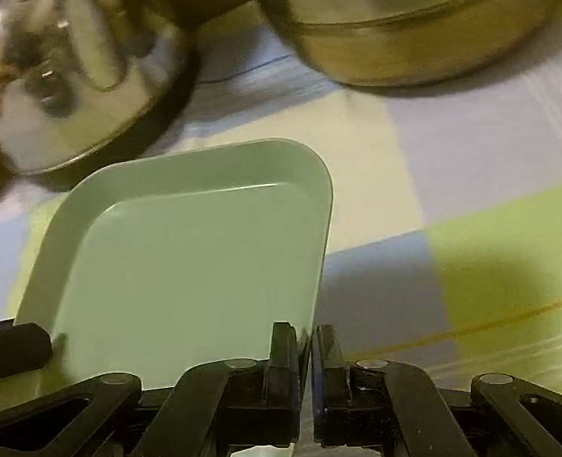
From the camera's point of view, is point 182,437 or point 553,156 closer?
point 182,437

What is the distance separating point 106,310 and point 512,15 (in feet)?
0.981

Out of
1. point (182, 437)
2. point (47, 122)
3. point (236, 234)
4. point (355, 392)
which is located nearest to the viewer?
point (182, 437)

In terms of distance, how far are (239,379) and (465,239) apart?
0.770ft

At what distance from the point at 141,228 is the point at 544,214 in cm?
21.4

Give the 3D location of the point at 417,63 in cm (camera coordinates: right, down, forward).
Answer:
(8.9, -10.8, 35.4)

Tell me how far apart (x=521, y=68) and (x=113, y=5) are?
0.311m

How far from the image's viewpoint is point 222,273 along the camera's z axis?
18.5cm

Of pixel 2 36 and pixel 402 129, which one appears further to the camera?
pixel 2 36

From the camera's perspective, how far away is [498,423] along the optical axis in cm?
7.8

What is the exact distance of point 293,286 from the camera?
0.170 meters

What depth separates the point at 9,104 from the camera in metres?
0.455

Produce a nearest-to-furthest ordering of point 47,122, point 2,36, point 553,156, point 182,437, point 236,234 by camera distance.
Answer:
point 182,437 → point 236,234 → point 553,156 → point 2,36 → point 47,122

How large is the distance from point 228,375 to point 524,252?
0.762 feet

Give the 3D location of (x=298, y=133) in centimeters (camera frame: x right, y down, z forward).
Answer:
(1.3, -7.1, 42.0)

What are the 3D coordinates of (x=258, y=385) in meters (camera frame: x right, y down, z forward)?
(-0.004, 0.029, 0.104)

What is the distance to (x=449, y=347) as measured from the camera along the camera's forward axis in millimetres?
273

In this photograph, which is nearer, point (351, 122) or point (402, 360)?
point (402, 360)

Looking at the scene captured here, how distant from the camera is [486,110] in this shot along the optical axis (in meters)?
0.352

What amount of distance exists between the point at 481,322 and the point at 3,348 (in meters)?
0.222

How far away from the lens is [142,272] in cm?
20.1

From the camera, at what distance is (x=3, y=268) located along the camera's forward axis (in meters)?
0.485

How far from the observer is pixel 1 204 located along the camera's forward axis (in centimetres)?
55.5
